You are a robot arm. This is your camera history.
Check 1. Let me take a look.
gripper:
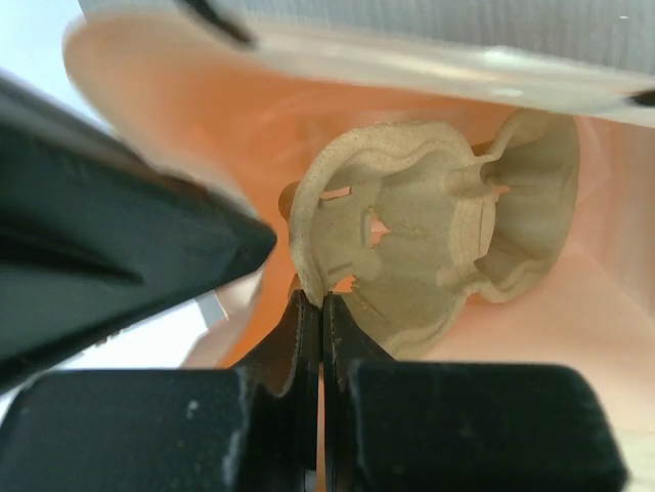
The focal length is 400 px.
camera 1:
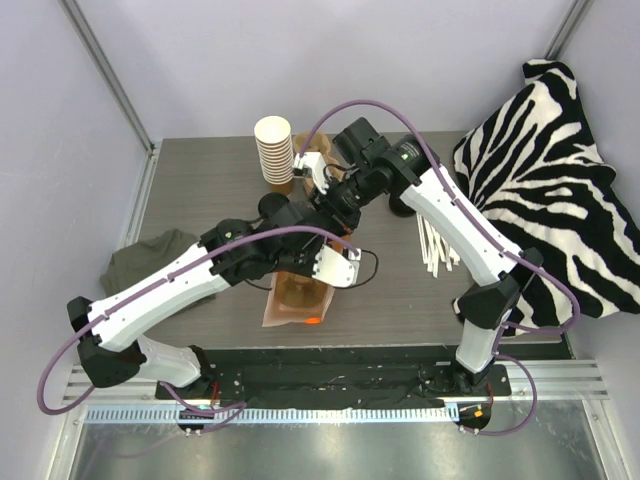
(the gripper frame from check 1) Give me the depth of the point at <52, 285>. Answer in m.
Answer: approx. 0.077 m
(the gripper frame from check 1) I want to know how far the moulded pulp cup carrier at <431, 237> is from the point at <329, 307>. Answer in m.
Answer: approx. 0.092 m
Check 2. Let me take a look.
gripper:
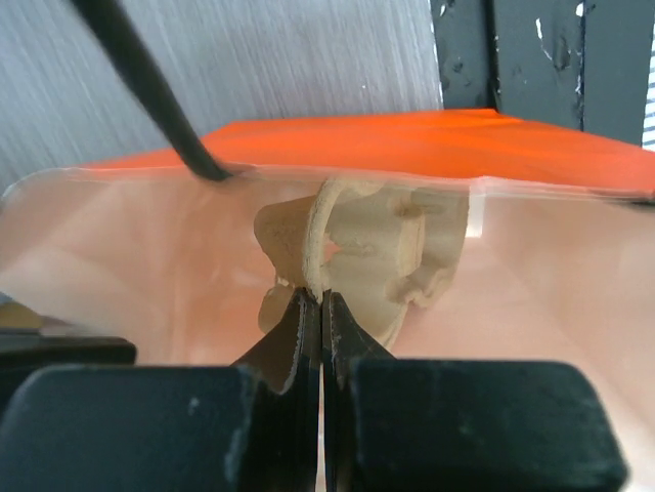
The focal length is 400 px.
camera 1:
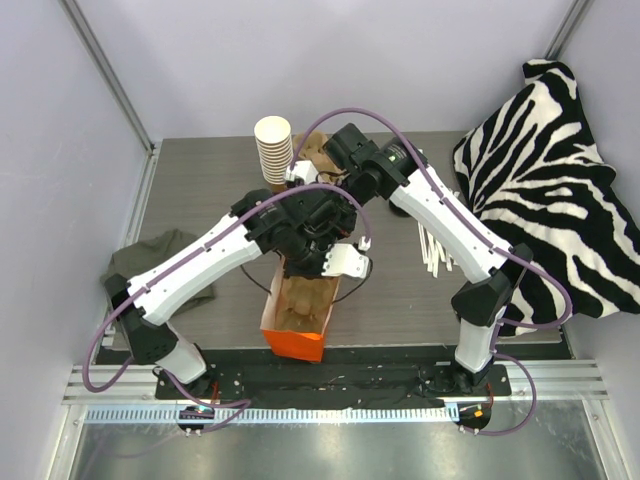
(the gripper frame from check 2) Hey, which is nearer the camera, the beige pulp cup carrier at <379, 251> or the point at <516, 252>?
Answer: the beige pulp cup carrier at <379, 251>
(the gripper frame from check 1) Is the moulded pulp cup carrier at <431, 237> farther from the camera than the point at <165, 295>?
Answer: yes
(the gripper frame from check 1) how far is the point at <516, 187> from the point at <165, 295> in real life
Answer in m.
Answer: approx. 0.227 m
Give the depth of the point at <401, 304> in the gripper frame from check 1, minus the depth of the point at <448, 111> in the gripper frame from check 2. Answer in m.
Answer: -0.117 m
